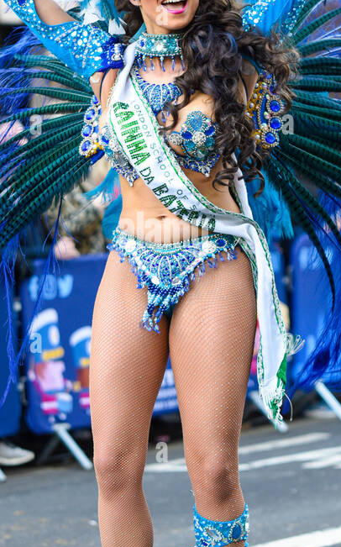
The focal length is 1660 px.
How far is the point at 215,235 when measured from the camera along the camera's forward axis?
4571mm

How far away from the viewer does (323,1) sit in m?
5.44

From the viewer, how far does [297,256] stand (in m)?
11.5

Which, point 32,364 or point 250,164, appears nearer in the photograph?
point 250,164

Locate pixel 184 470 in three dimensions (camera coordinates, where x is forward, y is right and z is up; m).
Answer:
(9.34, 0.08, -1.11)

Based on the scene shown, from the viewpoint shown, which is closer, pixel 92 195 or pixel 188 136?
pixel 188 136

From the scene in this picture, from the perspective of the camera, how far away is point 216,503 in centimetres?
457

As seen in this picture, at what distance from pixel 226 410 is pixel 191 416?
10 cm

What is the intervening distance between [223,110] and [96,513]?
4.07m

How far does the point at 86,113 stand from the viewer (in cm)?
480

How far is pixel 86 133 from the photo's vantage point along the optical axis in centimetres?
476

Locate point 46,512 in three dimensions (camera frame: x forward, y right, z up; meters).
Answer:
(8.27, -0.62, -1.19)

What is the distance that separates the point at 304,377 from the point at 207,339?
0.83 m

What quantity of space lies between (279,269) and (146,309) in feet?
22.4

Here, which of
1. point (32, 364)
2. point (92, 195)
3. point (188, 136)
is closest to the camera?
point (188, 136)

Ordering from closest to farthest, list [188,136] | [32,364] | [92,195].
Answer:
1. [188,136]
2. [92,195]
3. [32,364]

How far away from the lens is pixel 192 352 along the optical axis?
4500mm

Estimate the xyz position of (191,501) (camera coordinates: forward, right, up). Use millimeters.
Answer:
(8196, 106, -1124)

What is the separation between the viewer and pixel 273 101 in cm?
473

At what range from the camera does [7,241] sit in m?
5.29

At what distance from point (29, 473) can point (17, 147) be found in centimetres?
470

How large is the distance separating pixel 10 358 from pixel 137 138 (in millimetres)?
1234

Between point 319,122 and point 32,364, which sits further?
point 32,364
